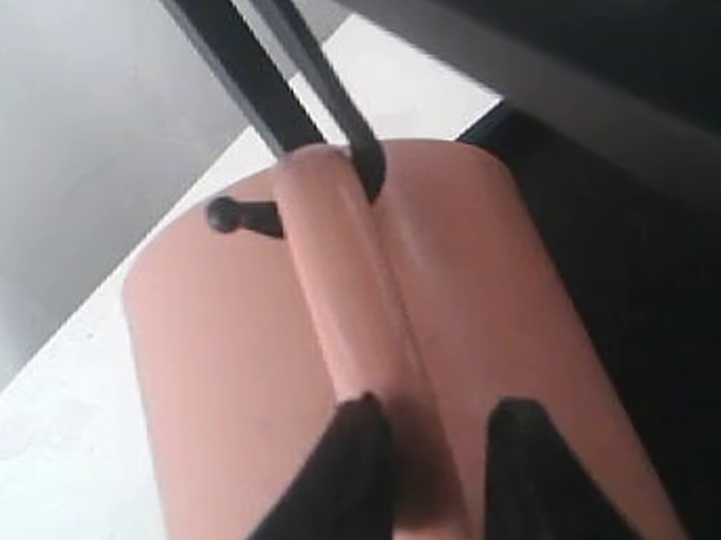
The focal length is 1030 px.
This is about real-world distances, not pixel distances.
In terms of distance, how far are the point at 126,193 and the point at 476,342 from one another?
60.9 cm

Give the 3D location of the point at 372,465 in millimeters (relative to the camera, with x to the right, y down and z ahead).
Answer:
(1, 18, 99)

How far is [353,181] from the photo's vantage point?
14.3 centimetres

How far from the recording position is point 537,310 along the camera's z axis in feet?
0.582

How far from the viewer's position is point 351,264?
0.134m

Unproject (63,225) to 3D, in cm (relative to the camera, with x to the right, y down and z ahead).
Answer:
(-20.1, -3.1, 71.7)

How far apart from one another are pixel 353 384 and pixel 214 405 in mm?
44

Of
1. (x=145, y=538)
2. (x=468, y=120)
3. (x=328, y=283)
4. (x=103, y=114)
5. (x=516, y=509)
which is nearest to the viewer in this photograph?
(x=516, y=509)

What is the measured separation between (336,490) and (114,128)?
25.87 inches

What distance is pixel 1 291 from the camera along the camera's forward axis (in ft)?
2.309

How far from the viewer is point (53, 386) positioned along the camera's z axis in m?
0.627

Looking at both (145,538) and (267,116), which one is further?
(145,538)

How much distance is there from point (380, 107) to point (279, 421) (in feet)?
1.718

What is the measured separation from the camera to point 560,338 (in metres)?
0.178

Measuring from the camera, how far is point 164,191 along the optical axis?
0.761 meters

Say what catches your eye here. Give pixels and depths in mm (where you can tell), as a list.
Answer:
- rack hook (351, 124)
- pink mug (539, 352): 172 mm

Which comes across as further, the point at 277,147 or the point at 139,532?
the point at 139,532

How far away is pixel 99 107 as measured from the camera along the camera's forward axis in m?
0.707
